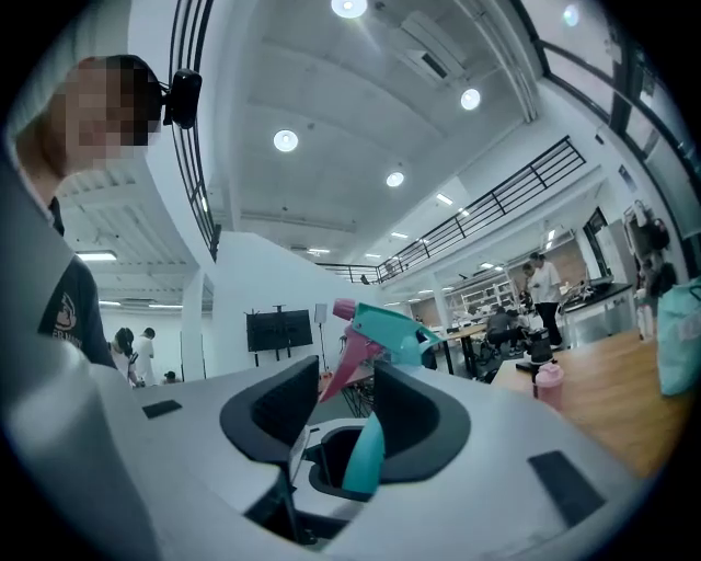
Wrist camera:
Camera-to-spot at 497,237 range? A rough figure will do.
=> around 283 cm
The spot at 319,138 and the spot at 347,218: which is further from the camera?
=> the spot at 347,218
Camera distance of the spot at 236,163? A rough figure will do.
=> around 333 cm
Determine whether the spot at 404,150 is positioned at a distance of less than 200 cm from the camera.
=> no
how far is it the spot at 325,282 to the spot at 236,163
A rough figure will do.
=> around 394 cm
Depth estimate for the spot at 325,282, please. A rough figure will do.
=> around 400 cm
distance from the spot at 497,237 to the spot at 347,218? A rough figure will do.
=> around 463 cm
